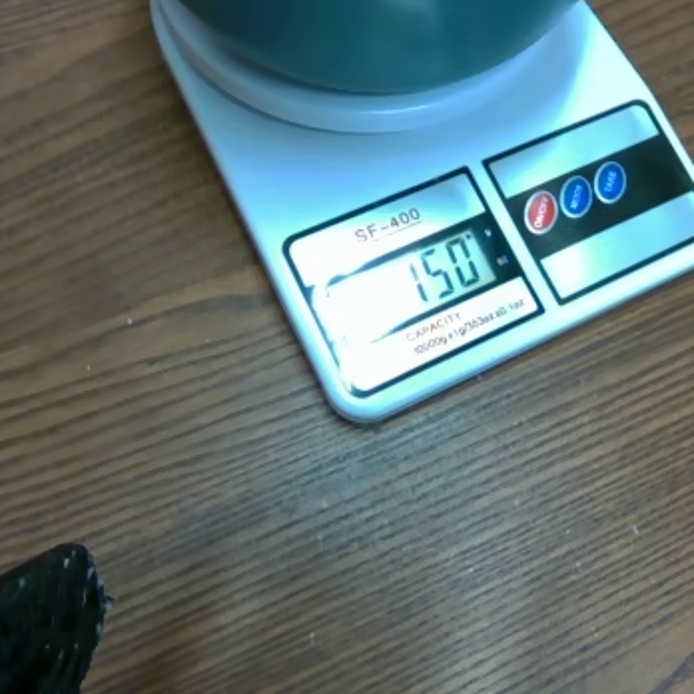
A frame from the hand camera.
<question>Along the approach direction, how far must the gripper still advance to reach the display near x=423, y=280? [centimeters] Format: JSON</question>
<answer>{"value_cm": 12.6}</answer>
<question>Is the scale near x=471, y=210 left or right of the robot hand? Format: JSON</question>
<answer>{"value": "right"}</answer>
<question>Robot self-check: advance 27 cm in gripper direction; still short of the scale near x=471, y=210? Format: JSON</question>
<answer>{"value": false}</answer>
